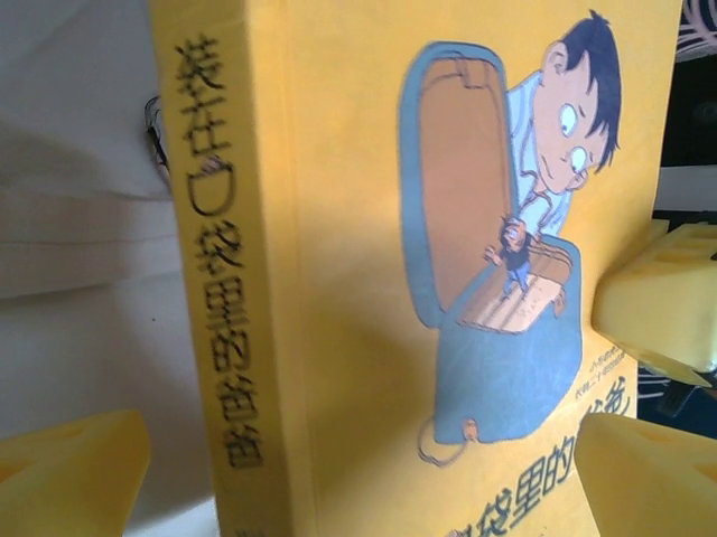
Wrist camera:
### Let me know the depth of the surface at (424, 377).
0.091 m.

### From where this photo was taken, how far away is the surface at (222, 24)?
0.060 m.

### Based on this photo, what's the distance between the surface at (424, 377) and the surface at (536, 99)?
0.069 m.

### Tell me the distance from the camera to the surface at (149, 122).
0.257 m.

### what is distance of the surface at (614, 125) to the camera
0.126 m.

